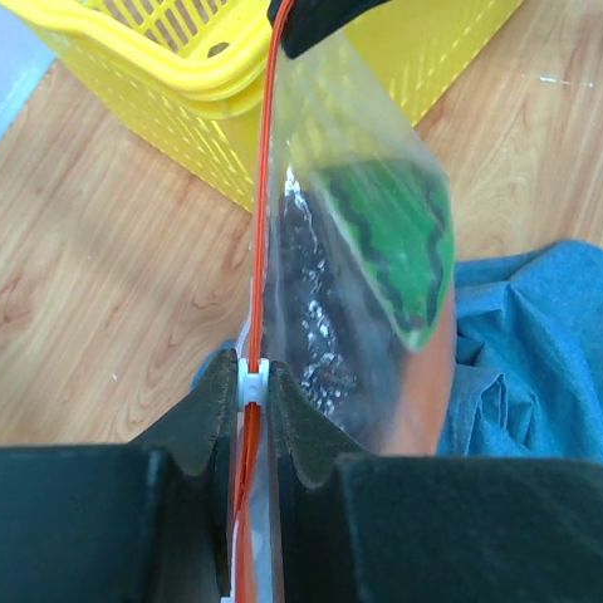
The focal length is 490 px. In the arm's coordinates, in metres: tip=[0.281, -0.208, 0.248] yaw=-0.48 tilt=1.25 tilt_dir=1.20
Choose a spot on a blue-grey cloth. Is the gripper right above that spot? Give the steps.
Blue-grey cloth: pixel (554, 351)
Spot straight below the gripper: (253, 366)
Error right in the picture ≈ 0.132 m
Error up in the picture ≈ 0.048 m
Picture right, in the arm's axes = (cos(yaw), sin(yaw)) = (cos(-0.48), sin(-0.48)) = (0.887, -0.462)
Picture up, in the arm's axes = (-sin(yaw), cos(yaw)) = (0.462, 0.887)
Move = error right · picture right + error up · picture up = 0.132 · (0.887, -0.462) + 0.048 · (0.462, 0.887) = (0.139, -0.018) m
New position = tip + move = (0.281, -0.208) + (0.139, -0.018) = (0.420, -0.226) m
Distance to move = √(0.139² + (-0.018)²) = 0.140 m
Lined up (within 0.02 m)? 0.140 ≥ 0.02, so no
